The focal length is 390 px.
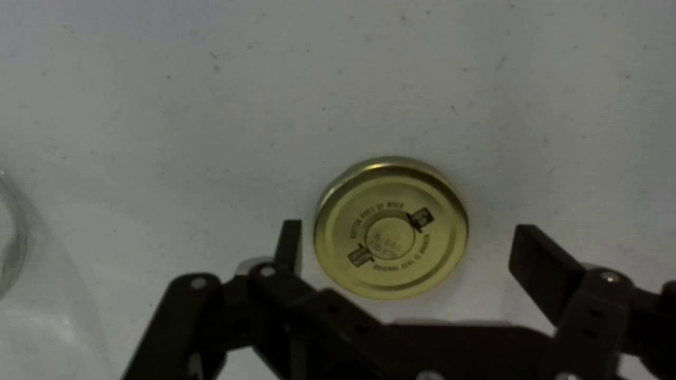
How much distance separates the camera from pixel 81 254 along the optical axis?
0.181 metres

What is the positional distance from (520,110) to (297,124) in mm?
89

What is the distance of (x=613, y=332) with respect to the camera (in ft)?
0.280

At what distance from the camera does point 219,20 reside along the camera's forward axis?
0.141 m

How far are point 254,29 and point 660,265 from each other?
209 mm

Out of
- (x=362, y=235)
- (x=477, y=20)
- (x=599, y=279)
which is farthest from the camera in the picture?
(x=362, y=235)

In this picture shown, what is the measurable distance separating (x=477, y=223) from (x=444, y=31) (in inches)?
3.28

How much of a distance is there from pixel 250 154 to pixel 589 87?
0.136 meters

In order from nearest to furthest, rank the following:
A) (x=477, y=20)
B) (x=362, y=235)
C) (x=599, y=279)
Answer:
(x=599, y=279), (x=477, y=20), (x=362, y=235)

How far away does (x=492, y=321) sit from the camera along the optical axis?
196 mm

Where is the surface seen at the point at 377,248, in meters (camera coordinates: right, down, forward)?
(0.017, 0.024, 0.169)

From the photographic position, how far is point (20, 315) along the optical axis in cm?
19.6

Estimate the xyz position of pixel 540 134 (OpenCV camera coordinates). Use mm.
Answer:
(82, -24, 158)

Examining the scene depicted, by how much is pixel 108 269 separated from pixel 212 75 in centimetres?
10.8

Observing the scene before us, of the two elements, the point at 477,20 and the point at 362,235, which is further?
the point at 362,235

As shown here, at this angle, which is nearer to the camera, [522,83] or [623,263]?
[522,83]

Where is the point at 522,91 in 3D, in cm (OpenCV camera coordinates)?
(7.1, -3.9, 15.1)

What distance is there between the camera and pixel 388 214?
163 millimetres

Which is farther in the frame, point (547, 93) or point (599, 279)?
point (547, 93)

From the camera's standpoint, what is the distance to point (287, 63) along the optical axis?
0.147 m

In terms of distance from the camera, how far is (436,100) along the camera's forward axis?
0.153 meters

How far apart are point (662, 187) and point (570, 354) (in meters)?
0.134

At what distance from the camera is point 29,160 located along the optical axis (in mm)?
163
